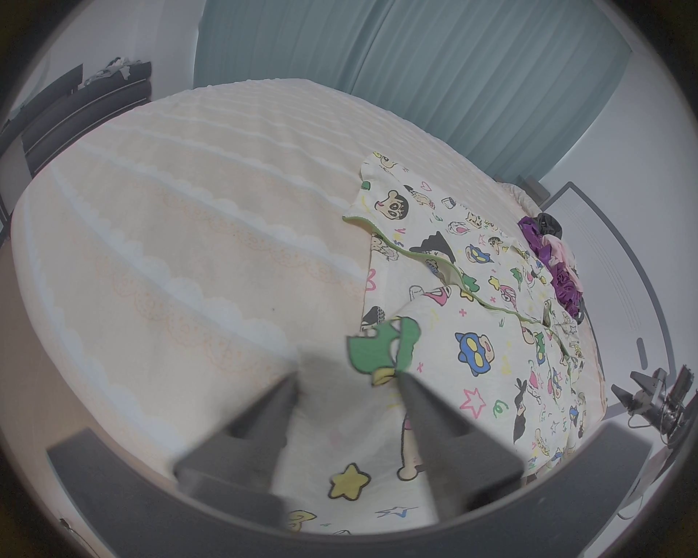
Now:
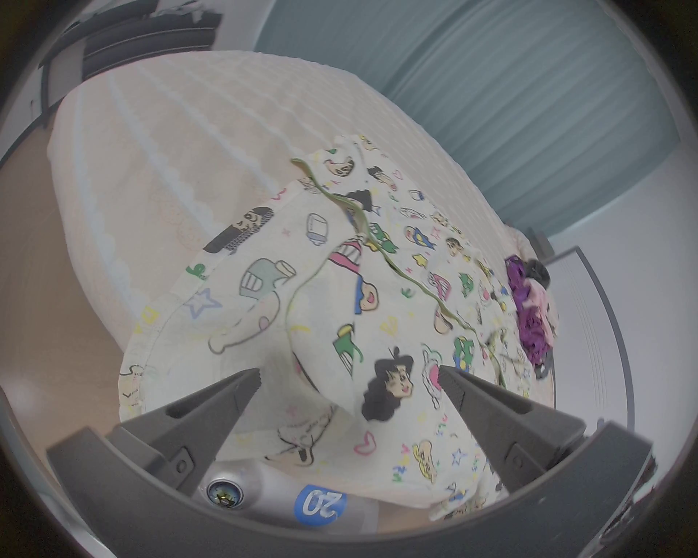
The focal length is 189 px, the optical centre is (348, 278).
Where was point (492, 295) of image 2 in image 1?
[533, 274]
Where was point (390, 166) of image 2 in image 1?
[416, 179]
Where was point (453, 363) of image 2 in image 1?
[537, 360]
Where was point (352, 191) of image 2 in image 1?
[425, 238]
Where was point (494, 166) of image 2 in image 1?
[469, 128]
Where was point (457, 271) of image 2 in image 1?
[508, 269]
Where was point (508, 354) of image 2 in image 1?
[557, 321]
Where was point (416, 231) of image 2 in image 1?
[471, 248]
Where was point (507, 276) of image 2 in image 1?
[526, 241]
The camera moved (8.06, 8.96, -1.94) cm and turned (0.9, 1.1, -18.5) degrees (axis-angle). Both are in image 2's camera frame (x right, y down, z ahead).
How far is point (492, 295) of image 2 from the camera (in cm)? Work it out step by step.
Match in image 1: (533, 274)
Lens distortion: too large to triangulate
Depth by eye: about 33.4 cm
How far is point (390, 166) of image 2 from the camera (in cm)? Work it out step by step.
Match in image 1: (416, 179)
Lens distortion: too large to triangulate
Depth by eye: about 32.1 cm
